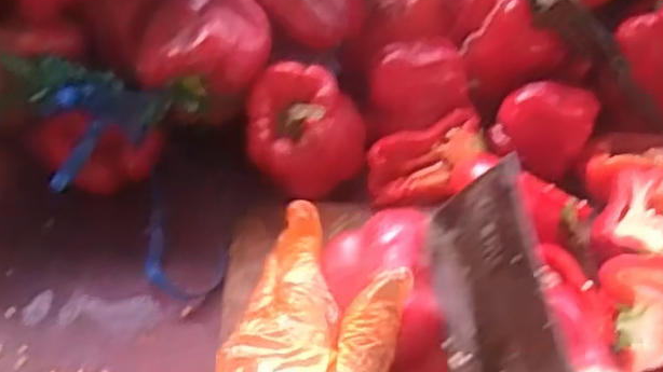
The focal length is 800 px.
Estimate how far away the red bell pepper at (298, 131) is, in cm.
56.5
